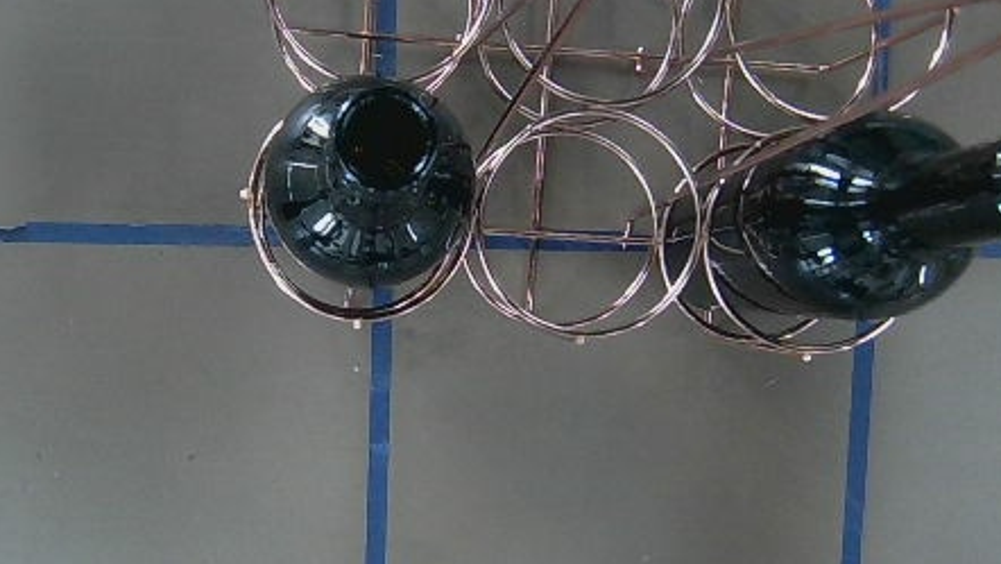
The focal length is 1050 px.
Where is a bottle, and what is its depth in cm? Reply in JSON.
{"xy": [368, 161], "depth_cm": 25.4}
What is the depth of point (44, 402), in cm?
51.4
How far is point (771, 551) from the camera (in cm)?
52.5
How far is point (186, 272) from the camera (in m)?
0.51
